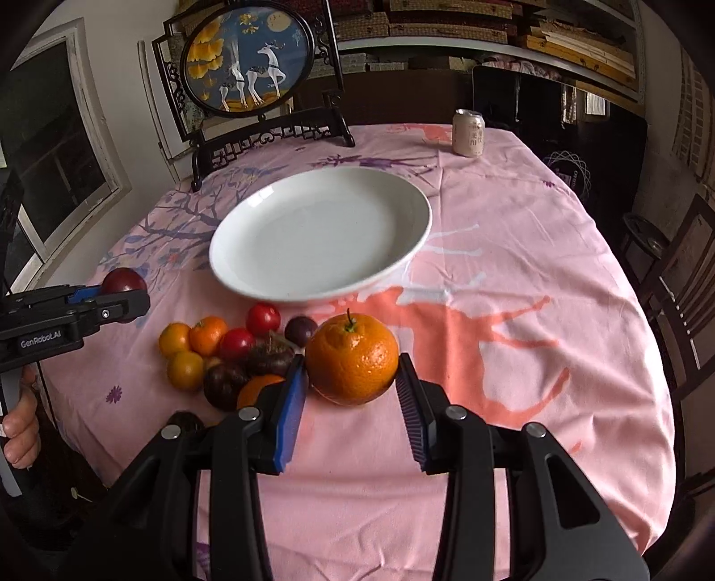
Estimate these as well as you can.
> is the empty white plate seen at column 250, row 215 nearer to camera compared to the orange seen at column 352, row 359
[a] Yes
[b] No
[b]
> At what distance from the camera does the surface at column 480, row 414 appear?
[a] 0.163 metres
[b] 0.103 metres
[a]
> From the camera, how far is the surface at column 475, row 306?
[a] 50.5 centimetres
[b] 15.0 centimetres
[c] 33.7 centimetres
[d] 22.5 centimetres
[d]
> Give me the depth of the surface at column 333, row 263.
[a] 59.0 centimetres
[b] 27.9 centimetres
[b]
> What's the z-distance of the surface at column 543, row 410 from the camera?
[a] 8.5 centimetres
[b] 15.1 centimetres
[b]
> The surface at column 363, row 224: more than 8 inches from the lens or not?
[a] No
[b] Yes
[b]
